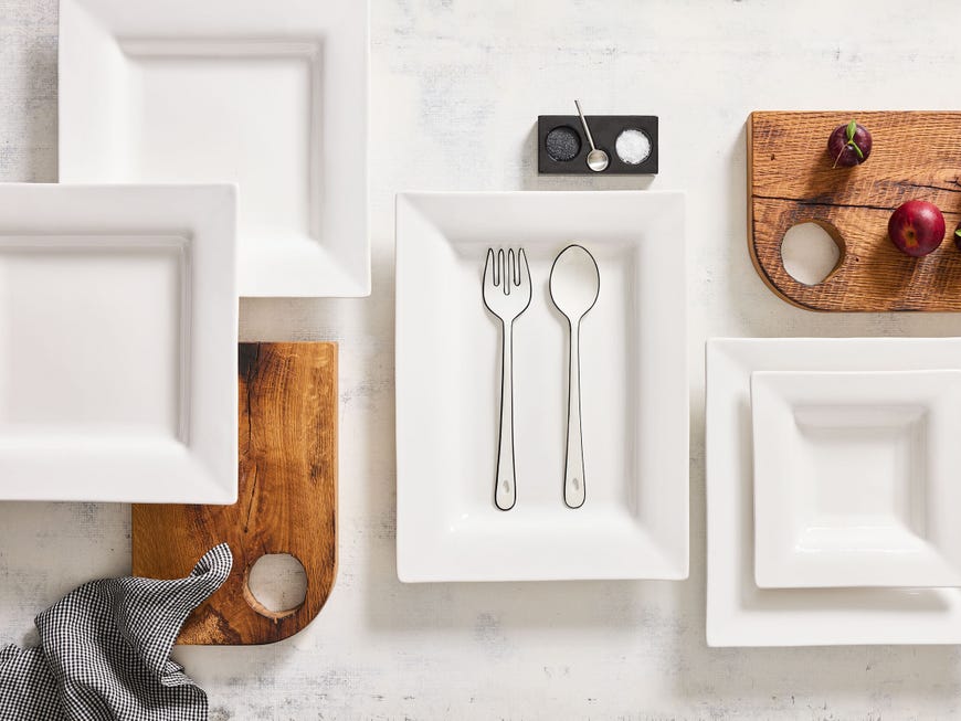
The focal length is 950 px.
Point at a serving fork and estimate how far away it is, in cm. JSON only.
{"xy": [506, 308], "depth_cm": 86.7}
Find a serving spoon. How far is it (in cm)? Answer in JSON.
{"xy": [573, 307], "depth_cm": 86.5}
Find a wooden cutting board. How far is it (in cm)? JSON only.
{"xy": [262, 496], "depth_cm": 86.2}
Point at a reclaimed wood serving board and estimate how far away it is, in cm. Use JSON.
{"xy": [886, 188], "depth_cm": 87.0}
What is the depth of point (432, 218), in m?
0.849
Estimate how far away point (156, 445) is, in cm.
81.8
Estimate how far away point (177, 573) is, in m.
0.863
